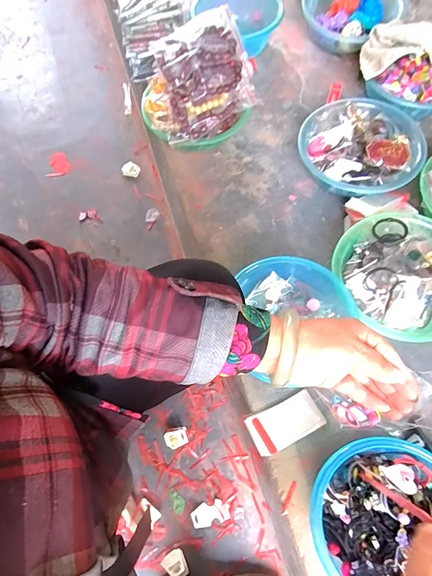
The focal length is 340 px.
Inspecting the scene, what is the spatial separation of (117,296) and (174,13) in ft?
2.974

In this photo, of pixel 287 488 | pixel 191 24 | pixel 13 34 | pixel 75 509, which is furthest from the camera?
pixel 13 34

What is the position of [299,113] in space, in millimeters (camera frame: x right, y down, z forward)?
(189, -404, 883)

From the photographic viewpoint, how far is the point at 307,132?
0.773 metres

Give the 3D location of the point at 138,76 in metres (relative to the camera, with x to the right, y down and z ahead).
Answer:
(-0.202, -0.522, 0.902)

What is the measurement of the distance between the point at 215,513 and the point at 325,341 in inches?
21.79

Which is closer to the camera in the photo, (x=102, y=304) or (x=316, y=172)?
(x=102, y=304)

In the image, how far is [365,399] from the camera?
334 mm

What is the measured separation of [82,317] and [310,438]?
1.525 ft

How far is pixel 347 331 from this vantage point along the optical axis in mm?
306

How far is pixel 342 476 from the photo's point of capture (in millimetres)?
500

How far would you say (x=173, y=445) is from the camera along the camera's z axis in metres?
0.699

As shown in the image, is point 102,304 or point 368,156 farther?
point 368,156

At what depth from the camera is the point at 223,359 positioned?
30.4 centimetres

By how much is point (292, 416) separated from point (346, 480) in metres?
0.119

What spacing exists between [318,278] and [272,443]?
294 mm

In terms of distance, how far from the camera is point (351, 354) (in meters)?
0.302

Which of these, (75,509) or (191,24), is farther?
(191,24)

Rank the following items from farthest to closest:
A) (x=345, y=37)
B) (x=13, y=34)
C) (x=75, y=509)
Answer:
(x=13, y=34), (x=345, y=37), (x=75, y=509)

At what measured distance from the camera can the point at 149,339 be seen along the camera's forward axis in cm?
29.6

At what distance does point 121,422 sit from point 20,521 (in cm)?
23.6

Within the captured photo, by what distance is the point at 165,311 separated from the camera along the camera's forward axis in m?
0.302

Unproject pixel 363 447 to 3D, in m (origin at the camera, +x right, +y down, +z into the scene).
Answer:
(0.214, 0.238, 0.505)
